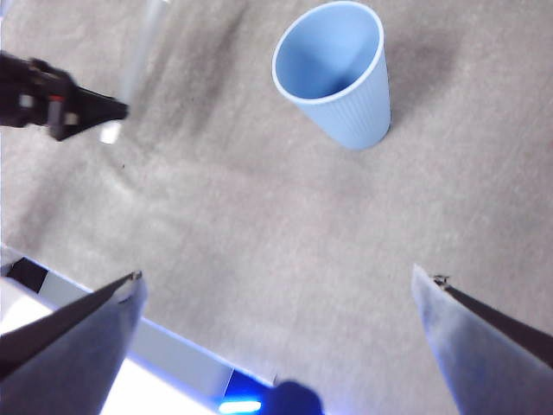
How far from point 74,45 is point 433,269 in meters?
0.622

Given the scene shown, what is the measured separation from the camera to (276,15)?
45.8 centimetres

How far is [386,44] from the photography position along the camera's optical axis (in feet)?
1.269

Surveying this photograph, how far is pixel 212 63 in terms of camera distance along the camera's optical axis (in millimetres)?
478

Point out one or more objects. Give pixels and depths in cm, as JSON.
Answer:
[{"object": "cup", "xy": [335, 73], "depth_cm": 35.4}]

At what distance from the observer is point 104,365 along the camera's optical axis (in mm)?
102

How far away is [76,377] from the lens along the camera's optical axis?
9.1 cm

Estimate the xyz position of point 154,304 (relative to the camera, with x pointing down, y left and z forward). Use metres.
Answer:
(0.104, 0.136, 0.413)

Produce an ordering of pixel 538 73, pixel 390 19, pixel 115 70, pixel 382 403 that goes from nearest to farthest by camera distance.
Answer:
pixel 382 403 → pixel 538 73 → pixel 390 19 → pixel 115 70

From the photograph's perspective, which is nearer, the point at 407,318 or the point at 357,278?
the point at 407,318

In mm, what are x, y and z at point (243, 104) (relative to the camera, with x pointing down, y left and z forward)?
(-116, 45, 441)

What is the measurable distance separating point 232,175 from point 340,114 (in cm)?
16.9

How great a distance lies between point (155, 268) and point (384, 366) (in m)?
0.255

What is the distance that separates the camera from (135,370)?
15.81 inches

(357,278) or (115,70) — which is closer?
(357,278)

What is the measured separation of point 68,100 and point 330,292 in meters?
0.291

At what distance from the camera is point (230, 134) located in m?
0.436

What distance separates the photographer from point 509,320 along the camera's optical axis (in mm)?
99
